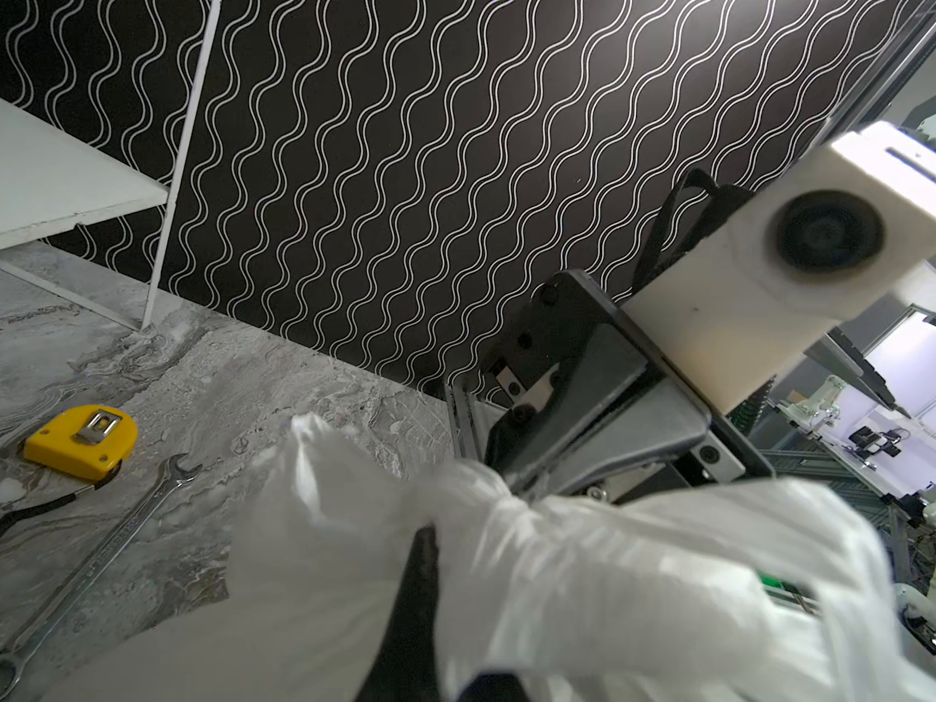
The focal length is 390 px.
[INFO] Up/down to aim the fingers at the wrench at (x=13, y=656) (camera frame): down
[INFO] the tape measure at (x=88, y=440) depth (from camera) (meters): 0.312
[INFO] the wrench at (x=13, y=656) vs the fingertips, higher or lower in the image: lower
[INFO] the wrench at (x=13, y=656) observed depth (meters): 0.222
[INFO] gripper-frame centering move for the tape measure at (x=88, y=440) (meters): left 0.282 and down 0.127
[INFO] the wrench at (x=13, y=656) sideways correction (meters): left 0.242
